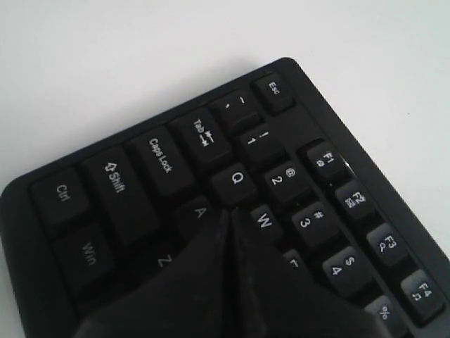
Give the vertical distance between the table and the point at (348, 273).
0.9 inches

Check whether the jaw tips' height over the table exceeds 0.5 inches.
Yep

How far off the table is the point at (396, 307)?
0.9 inches

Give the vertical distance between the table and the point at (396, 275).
1.0 inches

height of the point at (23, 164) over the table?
0.0 inches

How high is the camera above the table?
5.8 inches

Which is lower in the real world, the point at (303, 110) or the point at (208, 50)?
The point at (208, 50)

